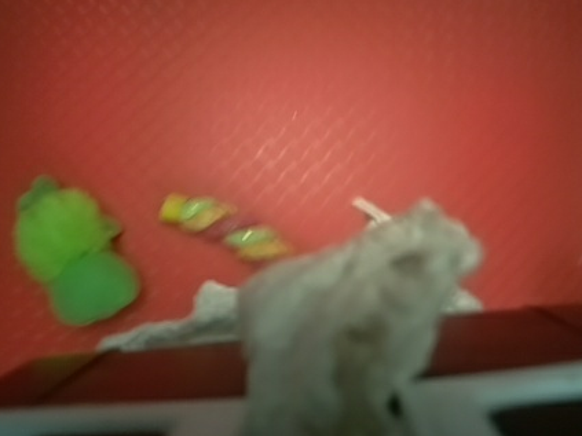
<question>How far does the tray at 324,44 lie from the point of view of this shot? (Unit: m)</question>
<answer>0.236 m</answer>
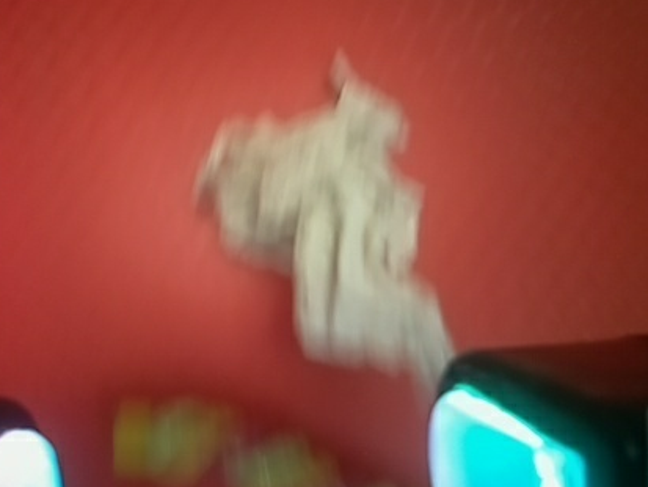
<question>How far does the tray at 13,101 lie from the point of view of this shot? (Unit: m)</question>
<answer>0.154 m</answer>
